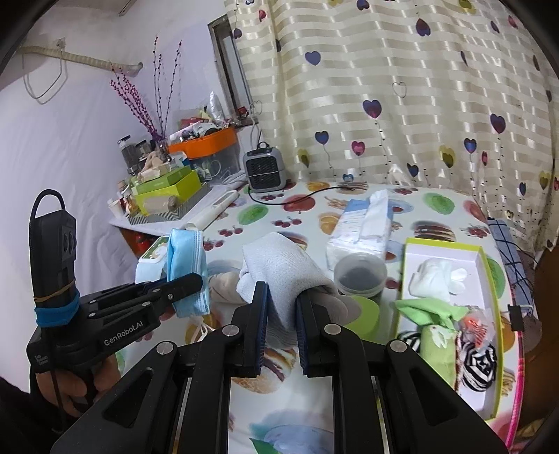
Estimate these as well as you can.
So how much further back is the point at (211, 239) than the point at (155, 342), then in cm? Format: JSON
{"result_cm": 22.5}
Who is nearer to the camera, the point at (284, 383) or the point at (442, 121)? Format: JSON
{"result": "point at (284, 383)"}
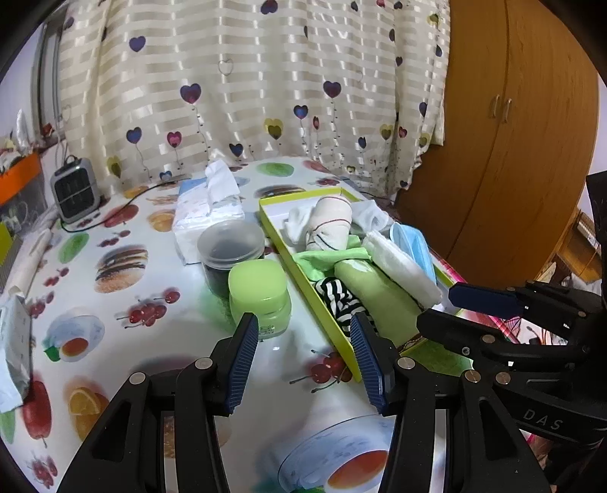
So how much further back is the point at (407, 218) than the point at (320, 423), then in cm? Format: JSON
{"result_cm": 95.1}
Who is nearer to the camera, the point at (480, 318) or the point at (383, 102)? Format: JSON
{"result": "point at (480, 318)"}
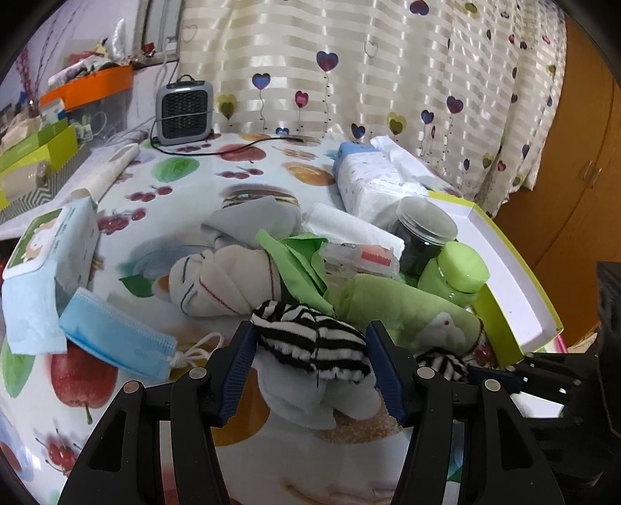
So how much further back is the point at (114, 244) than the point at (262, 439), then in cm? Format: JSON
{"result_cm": 7.8}
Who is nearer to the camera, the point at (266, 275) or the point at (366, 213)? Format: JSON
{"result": "point at (266, 275)"}
